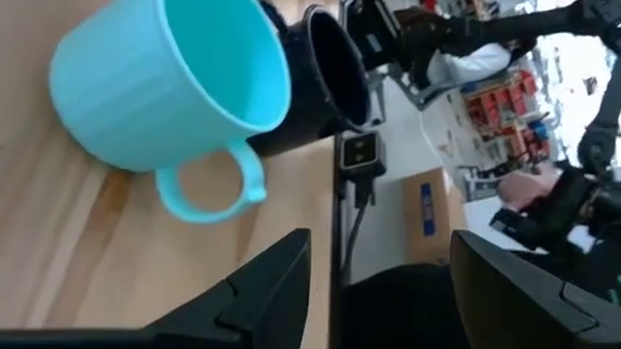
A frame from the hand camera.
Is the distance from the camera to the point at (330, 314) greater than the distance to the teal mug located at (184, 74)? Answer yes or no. yes
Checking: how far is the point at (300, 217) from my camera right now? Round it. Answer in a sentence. Looking through the camera, the point at (300, 217) is about 38cm away.
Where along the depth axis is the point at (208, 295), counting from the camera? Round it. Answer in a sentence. Seen from the camera, the point at (208, 295) lies at a depth of 7cm.
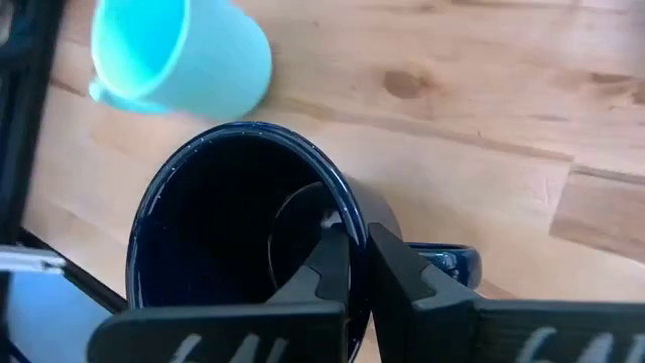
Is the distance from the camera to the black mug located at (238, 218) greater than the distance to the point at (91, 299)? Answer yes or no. no
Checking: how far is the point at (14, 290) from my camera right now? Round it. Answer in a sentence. Looking through the camera, the point at (14, 290) is about 42cm away.
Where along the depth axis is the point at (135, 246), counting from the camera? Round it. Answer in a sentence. Seen from the camera, the point at (135, 246) lies at a depth of 12cm.
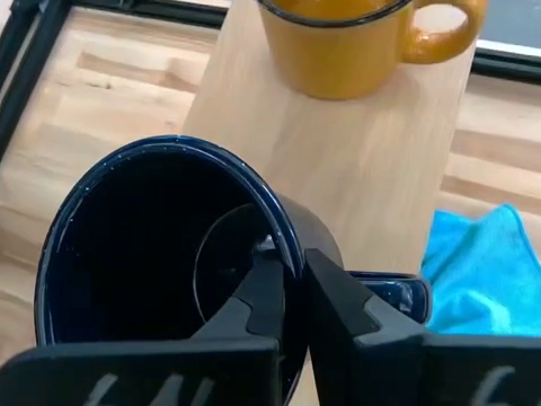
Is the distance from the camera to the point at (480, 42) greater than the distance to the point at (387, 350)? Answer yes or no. yes
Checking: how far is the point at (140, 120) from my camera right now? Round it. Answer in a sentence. Looking through the camera, the point at (140, 120) is about 47cm away.
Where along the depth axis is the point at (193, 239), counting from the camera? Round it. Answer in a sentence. Seen from the camera, the point at (193, 239) lies at a depth of 16cm.
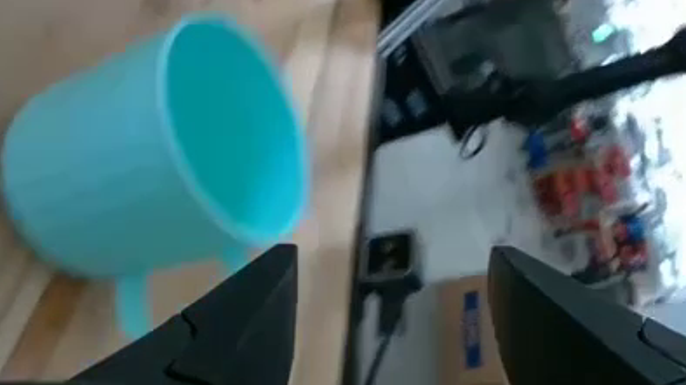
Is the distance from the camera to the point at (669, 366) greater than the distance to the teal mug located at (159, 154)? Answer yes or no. no
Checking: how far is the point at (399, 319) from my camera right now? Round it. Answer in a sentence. Looking through the camera, the point at (399, 319) is about 45cm away.
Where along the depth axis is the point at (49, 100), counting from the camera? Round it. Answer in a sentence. Seen from the camera, the point at (49, 100) lies at a depth of 20cm.
